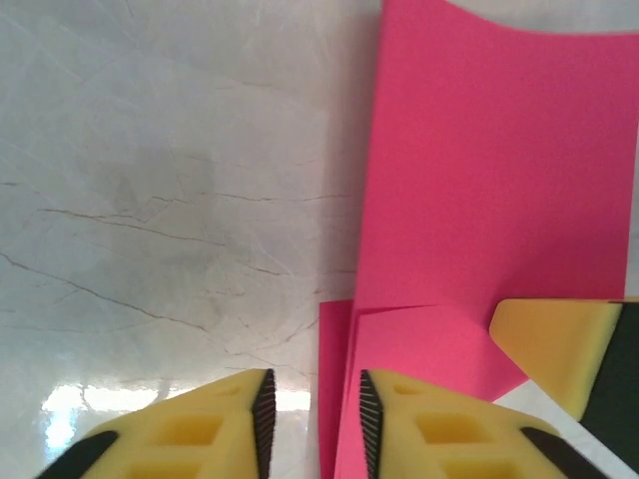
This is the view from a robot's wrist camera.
depth at the paper located at (499, 199): 0.149 meters
more remote of point (200, 20) and point (552, 234): Point (552, 234)
depth to point (518, 69): 0.143 meters
farther from viewpoint point (32, 265) vs point (599, 184): Point (599, 184)
